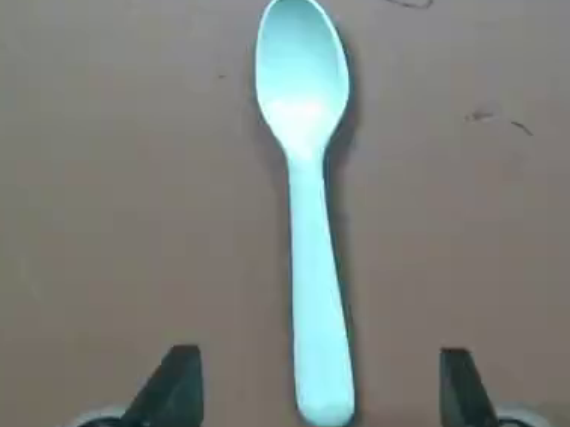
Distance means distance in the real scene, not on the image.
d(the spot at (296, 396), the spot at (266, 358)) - 1.9 cm
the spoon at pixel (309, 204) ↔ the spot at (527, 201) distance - 7.6 cm
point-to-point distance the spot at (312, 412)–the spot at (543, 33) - 16.1 cm
